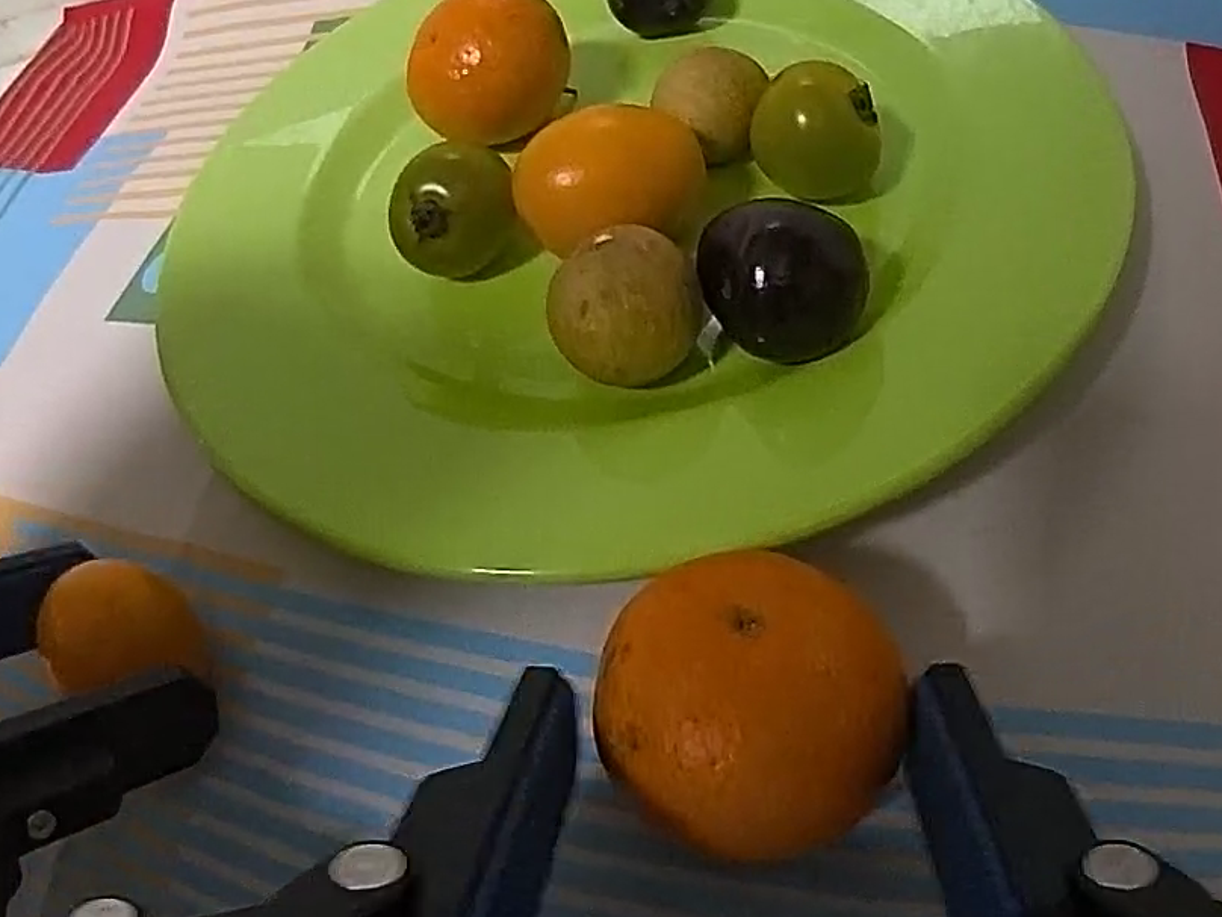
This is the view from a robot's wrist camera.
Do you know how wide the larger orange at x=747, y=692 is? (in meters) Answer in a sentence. Measured across, the larger orange at x=747, y=692 comes to 0.039 meters.
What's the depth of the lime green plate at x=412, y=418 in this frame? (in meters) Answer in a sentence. In camera coordinates, the lime green plate at x=412, y=418 has a depth of 0.163 meters.
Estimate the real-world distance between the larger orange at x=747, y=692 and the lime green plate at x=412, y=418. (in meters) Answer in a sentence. As the crow flies, the larger orange at x=747, y=692 to the lime green plate at x=412, y=418 is 0.091 meters.
